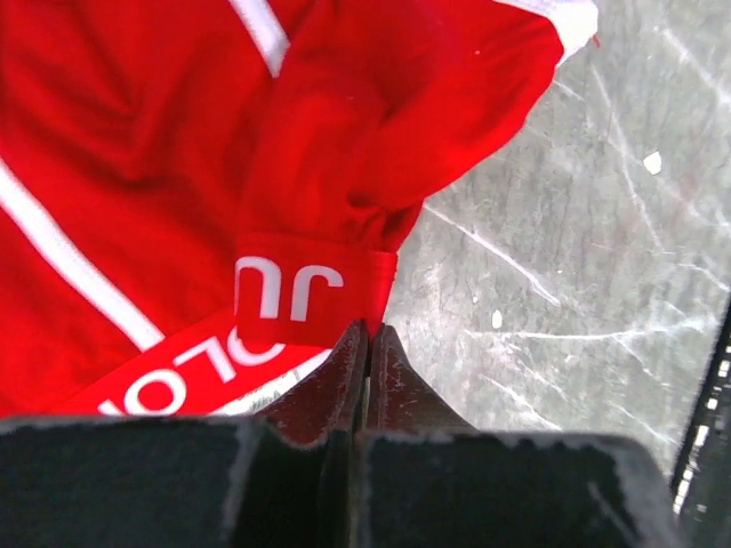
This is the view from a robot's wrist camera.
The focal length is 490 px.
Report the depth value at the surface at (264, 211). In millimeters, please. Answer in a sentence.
The surface at (264, 211) appears at a camera distance of 165 mm.
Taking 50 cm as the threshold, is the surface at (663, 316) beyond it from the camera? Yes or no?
no
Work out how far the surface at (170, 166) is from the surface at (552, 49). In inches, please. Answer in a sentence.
In the real scene, the surface at (170, 166) and the surface at (552, 49) are separated by 5.3 in, point to point.
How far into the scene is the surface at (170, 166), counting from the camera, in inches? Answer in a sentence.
Relative to the camera, the surface at (170, 166) sits at a depth of 7.0 in.
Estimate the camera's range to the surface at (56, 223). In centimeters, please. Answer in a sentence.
The surface at (56, 223) lies at roughly 17.7 cm from the camera.
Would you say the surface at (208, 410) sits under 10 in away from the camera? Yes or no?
yes
